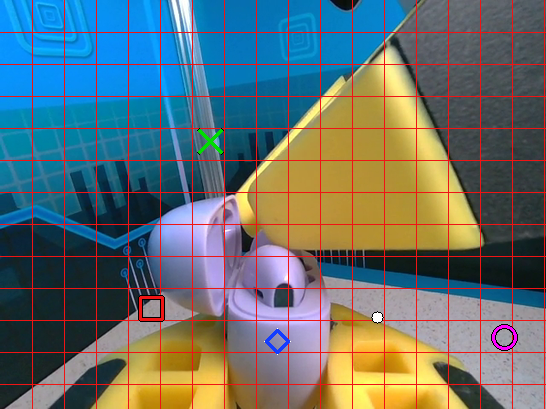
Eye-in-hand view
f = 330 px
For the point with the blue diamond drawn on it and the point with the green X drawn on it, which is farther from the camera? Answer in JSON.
{"value": "point with the green X drawn on it"}
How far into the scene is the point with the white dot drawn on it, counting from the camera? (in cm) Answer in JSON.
{"value_cm": 55.3}
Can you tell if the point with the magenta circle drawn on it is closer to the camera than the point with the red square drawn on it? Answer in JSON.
{"value": true}
